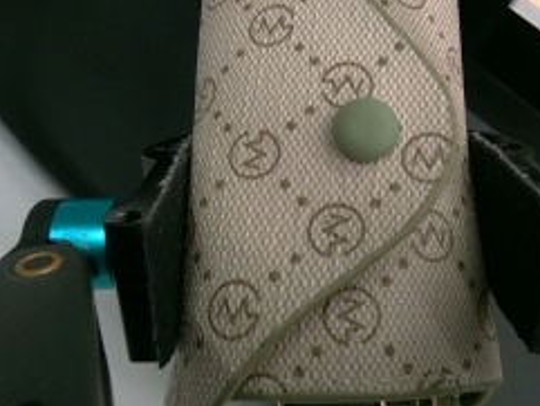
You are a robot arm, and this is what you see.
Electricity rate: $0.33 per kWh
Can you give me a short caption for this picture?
A beige patterned case with a green button sits between the black pads of a gripper.
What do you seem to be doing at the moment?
I seem to be gripping or holding a patterned item between my two black jaws.
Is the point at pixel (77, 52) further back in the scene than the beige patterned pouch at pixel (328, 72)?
yes
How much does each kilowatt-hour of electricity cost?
$0.33
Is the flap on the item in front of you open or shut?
It looks shut.
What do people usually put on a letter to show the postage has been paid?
A postage stamp
